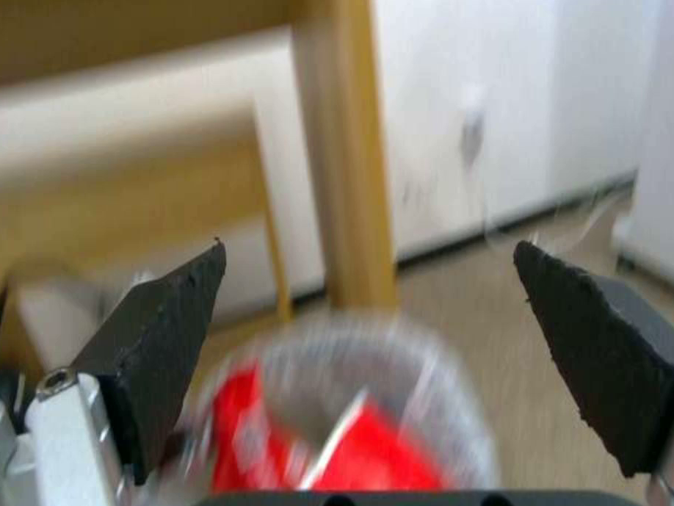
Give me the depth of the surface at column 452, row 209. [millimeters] 1096
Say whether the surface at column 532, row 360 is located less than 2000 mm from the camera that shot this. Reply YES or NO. YES
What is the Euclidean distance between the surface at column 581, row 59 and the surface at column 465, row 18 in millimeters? 413
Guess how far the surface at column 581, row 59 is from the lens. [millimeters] 1069
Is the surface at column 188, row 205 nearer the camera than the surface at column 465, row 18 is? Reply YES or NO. YES
